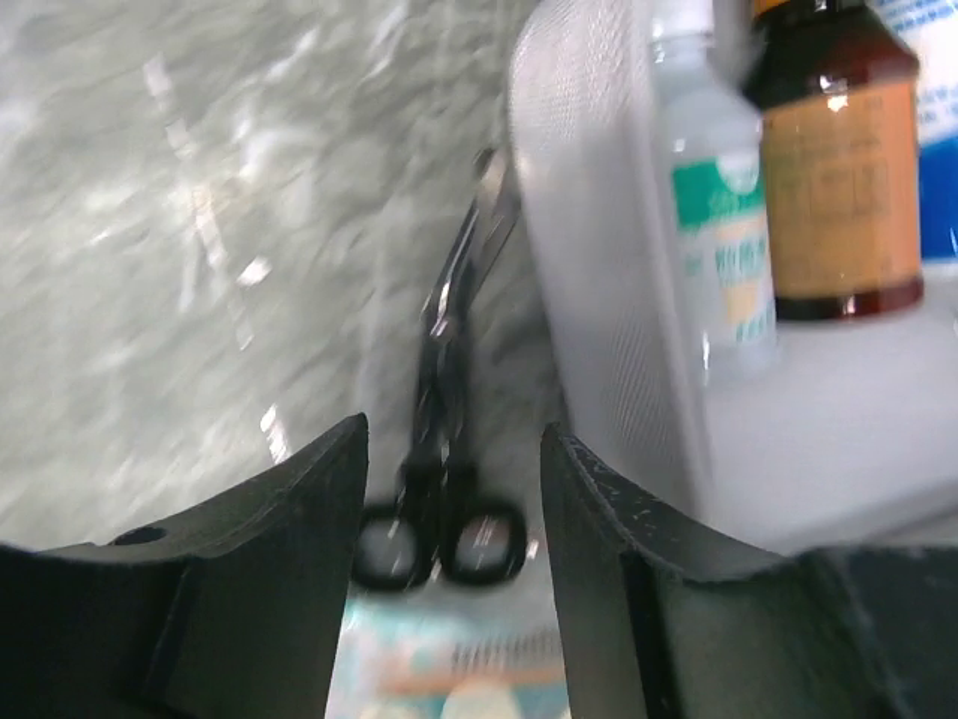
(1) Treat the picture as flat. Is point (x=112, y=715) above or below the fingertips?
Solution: below
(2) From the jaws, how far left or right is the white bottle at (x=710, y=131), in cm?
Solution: 5.8cm right
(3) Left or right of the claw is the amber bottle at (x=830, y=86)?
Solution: right
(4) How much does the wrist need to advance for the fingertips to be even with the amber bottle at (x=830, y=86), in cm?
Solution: 6.0cm
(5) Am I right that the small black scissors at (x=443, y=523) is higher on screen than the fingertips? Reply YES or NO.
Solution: NO
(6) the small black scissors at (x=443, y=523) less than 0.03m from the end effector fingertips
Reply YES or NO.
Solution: NO
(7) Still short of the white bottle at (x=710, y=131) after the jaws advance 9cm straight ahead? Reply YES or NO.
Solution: NO
